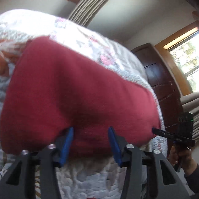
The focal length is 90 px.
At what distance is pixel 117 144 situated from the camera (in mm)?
77

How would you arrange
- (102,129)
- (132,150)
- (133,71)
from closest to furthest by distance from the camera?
(132,150), (102,129), (133,71)

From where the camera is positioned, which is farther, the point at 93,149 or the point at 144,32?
the point at 144,32

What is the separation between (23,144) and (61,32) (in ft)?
2.69

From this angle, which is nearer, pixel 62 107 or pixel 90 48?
pixel 62 107

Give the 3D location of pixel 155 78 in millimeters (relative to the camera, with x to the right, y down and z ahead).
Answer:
(787, -300, 1132)

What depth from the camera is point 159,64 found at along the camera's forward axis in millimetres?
1143

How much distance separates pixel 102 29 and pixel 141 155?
1.94m

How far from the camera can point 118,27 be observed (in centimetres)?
142.6

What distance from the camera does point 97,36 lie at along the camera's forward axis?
0.89 metres

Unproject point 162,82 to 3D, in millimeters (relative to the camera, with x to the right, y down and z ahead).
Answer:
(859, -244, 1063)

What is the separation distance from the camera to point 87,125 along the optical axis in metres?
0.12

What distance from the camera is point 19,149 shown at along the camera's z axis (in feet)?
0.20

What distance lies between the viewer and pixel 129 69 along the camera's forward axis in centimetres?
90.5

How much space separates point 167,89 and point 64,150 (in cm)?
132.8

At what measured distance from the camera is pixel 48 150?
6.0cm

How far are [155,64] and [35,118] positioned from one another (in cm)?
153.2
